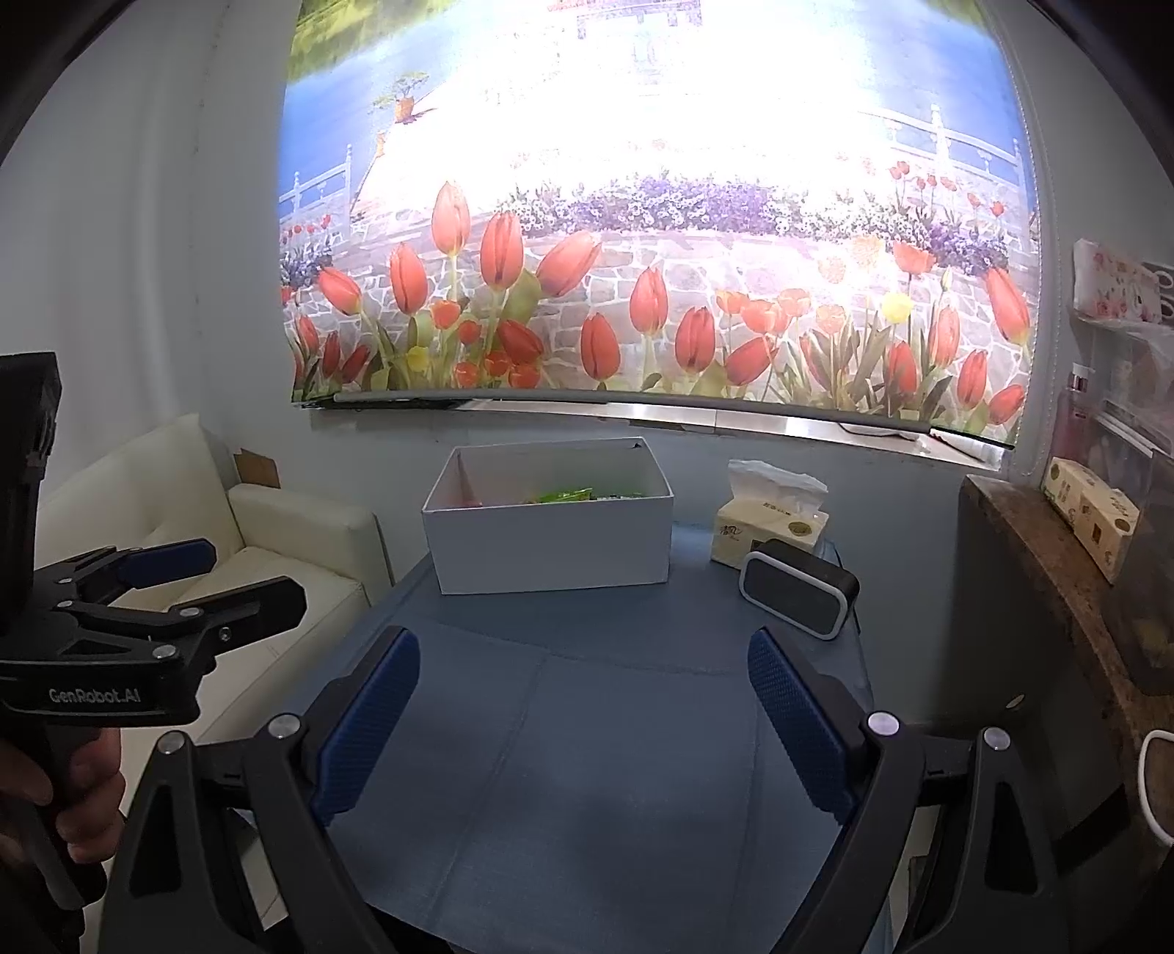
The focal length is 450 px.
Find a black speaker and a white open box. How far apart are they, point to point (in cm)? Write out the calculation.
Black speaker: pixel (797, 588), depth: about 44.9 cm
White open box: pixel (551, 544), depth: about 51.4 cm
Offset across the image: about 27.5 cm
Depth offset = 51.4 - 44.9 = 6.5 cm
Distance = sqrt(offset across the image^2 + depth offset^2) = sqrt(27.5^2 + 6.5^2) = 28.3 cm
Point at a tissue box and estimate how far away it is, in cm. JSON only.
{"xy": [771, 525], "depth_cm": 51.6}
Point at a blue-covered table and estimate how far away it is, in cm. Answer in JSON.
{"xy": [602, 734], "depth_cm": 36.1}
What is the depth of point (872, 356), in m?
0.530
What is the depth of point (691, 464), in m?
0.726
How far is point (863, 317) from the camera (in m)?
0.510
